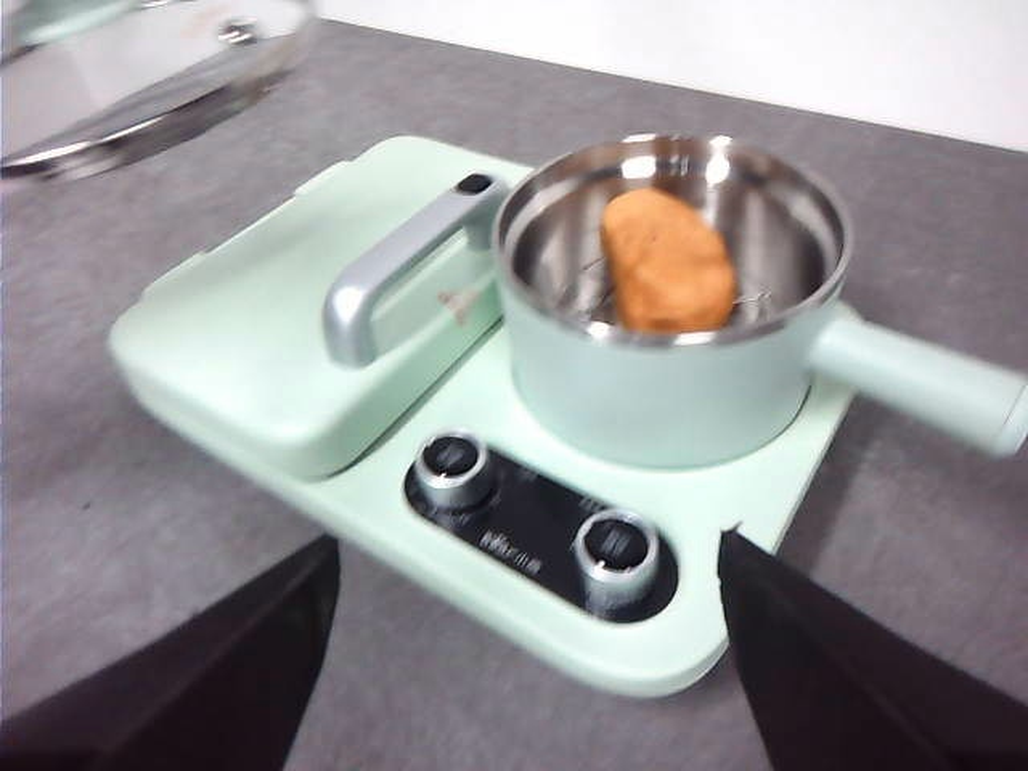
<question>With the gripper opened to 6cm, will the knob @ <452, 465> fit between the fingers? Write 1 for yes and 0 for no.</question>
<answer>1</answer>
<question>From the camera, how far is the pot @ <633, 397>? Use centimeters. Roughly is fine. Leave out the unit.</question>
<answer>30</answer>
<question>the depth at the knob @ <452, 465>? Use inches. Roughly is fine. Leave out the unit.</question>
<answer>13</answer>
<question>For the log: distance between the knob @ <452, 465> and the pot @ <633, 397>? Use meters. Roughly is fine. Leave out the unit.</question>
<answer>0.09</answer>
